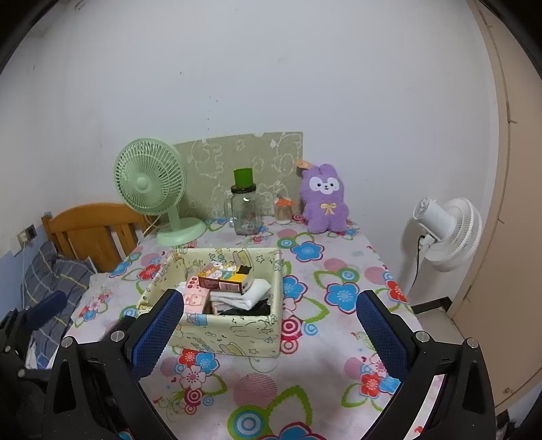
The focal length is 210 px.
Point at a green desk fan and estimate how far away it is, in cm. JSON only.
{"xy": [149, 174], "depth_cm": 43.0}
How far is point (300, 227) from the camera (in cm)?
62.1
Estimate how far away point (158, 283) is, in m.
0.29
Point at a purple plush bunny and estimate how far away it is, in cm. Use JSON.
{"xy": [326, 211], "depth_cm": 55.7}
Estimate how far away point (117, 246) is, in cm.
78.1
